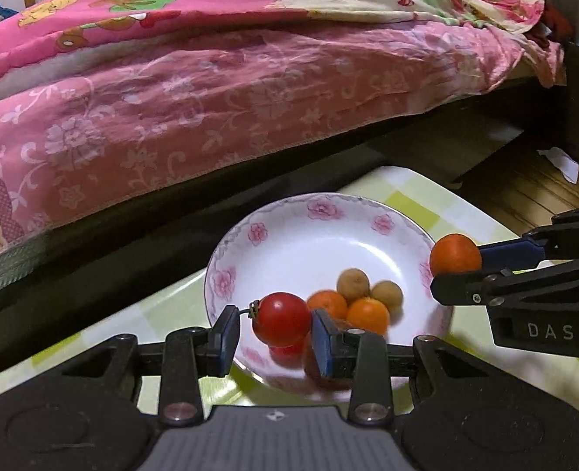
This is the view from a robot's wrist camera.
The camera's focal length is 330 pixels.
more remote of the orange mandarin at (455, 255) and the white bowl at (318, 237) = white bowl
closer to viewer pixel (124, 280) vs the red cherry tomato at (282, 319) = red cherry tomato at (282, 319)
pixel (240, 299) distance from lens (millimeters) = 239
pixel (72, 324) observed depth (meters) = 0.226
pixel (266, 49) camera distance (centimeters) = 25.4
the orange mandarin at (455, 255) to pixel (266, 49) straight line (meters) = 0.226
